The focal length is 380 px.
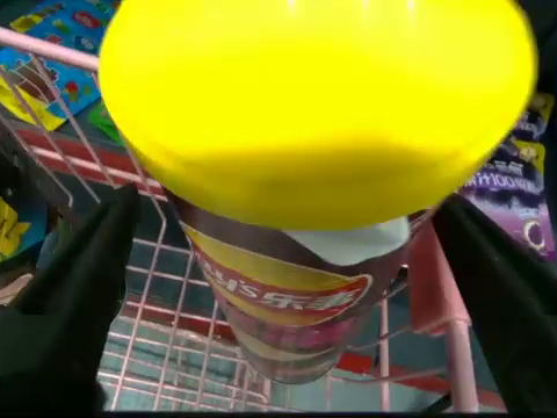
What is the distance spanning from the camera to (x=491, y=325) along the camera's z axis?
0.302 feet

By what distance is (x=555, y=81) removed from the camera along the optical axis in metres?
0.527

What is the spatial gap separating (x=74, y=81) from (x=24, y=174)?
30.0 cm

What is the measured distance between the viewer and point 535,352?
7.6 cm

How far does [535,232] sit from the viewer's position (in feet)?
1.393

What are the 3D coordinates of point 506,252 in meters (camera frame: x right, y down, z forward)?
(0.055, 0.011, 0.094)

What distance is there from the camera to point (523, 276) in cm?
8.8

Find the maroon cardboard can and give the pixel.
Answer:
(288, 303)

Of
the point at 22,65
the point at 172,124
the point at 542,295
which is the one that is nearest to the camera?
the point at 172,124

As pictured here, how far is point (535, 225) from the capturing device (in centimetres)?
42.8

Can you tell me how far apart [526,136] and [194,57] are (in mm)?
525

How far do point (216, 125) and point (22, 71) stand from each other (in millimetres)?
438

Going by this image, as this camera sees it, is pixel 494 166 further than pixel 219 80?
Yes

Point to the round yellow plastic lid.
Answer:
(316,105)

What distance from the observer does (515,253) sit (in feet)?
0.301

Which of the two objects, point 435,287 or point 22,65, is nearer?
point 435,287

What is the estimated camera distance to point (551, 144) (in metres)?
0.493

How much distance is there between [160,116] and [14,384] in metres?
0.053

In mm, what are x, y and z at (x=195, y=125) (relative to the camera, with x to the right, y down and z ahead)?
(-13, -13, 60)
